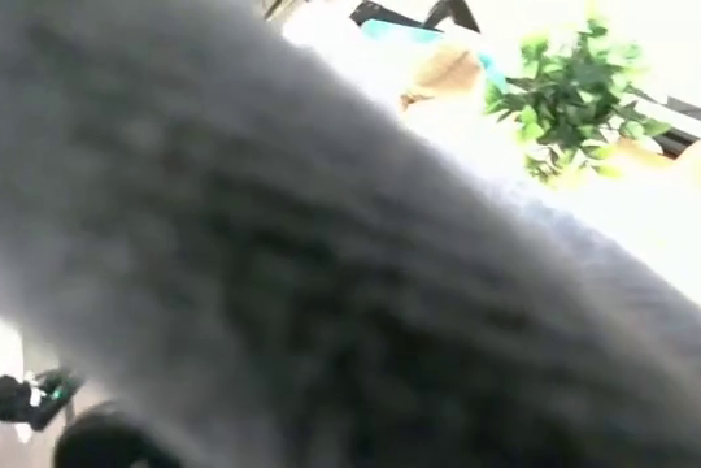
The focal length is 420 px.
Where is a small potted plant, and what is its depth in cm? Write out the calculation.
Pixel: (570, 98)
Endpoints: (532, 38), (612, 151)
Apparent size = √((612 − 532)² + (151 − 38)²) = 138 px
Actual size ≈ 12.1 cm
Distance = focal length × actual size / apparent size = 420 × 12.1 / 138 = 36.8 cm
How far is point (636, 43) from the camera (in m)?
0.33
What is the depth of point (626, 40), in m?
0.33
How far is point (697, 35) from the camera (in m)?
0.46
